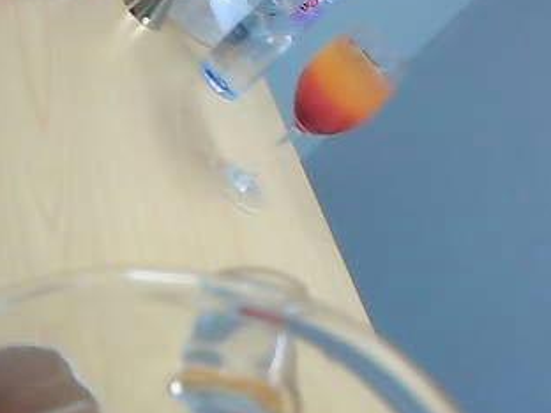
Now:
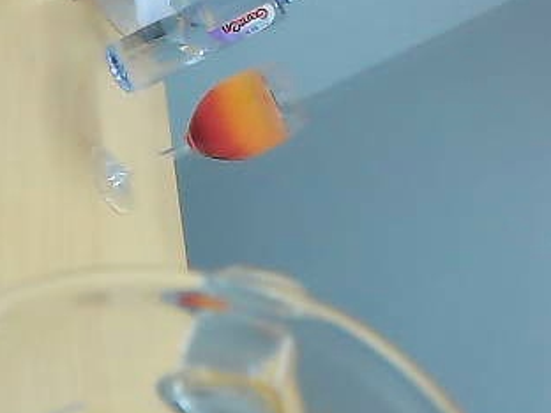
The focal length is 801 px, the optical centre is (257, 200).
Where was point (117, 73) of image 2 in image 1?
[216, 85]
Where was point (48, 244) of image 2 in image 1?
[192, 261]
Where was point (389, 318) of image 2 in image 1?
out of view
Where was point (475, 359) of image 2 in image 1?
out of view
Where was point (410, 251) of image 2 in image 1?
out of view
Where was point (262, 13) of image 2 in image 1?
out of view
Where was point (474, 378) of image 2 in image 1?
out of view
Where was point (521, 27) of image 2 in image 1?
out of view
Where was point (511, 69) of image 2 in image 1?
out of view
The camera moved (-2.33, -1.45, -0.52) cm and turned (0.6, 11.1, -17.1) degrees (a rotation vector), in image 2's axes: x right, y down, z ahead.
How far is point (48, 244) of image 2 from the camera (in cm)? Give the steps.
In image 1: (192, 261)
Lens distortion: small
Corrected for the turn = (192, 261) rotated by (-0.6, -11.1, 17.1) degrees = (16, 225)
Shift in x = 16 - 48 = -32 px
Pixels from centre = 16 - 257 = -241 px
Depth = (focal length * move right - pixels from centre * move ahead) / shift = (801 * (-2.33) - (-241) * (-0.52)) / (-32) = (-1866.33 - 125.32) / (-32) = -1991.65 / (-32) = 62.2 cm
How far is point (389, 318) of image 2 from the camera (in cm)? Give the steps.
In image 1: out of view, so can't triangulate
Estimated depth ≈ 197.6 cm
